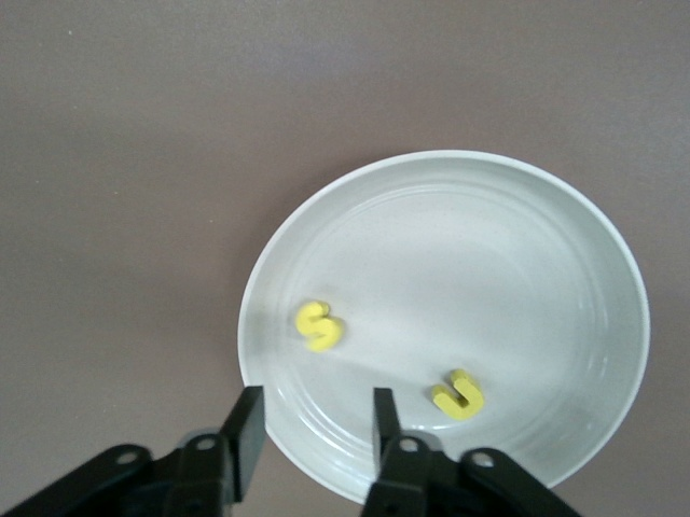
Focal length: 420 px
Query: Looking at this photo, is point column 13, row 347 farther from the camera than point column 422, row 33?
A: No B: Yes
Result: B
Query: In the actual world, point column 512, row 37 is how far from point column 13, row 347?
A: 10.9 cm B: 32.6 cm C: 18.8 cm
Result: B
Query: Point column 373, row 243 is how far from the camera?
A: 21.2 cm B: 32.6 cm C: 50.0 cm
Result: A
Query: How far into the scene is point column 599, row 479, counting from the camera?
A: 24.3 cm B: 16.7 cm
Result: A
